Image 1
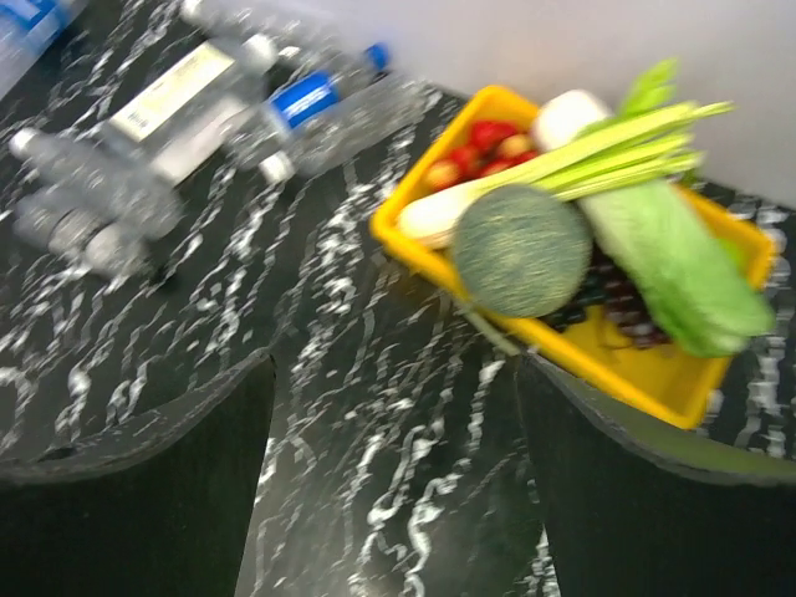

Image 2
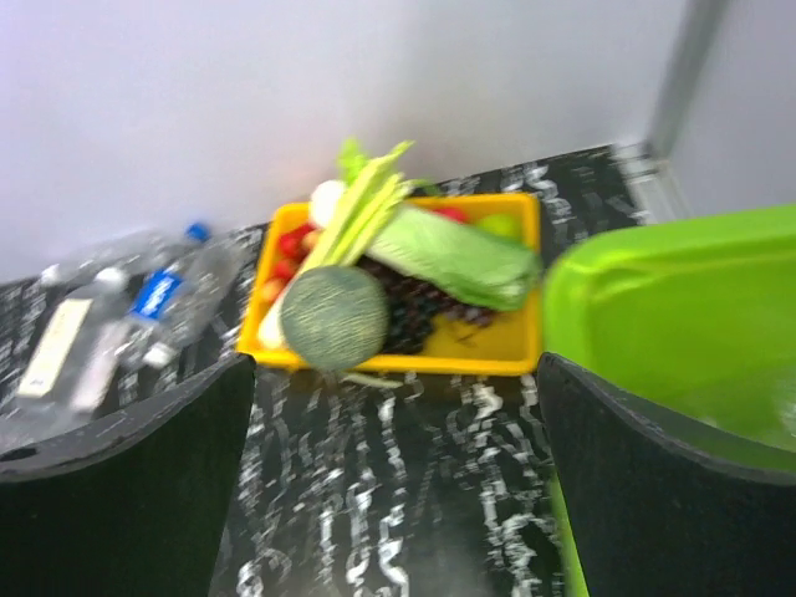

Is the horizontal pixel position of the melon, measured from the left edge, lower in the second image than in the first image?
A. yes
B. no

A

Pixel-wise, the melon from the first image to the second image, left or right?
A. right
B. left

B

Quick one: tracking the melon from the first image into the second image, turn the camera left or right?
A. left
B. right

A

